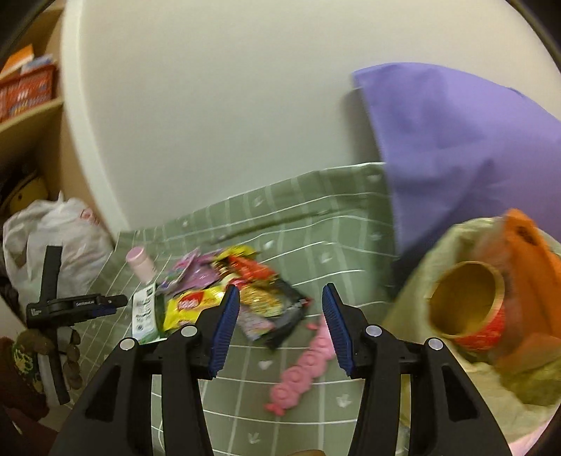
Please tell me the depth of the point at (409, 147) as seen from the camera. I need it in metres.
0.228
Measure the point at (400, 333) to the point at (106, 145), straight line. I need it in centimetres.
63.0
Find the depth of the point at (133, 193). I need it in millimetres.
437
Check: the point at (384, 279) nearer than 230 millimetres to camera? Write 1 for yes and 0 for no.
0
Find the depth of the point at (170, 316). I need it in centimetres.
30.8
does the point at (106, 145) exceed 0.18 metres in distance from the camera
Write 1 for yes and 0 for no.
1
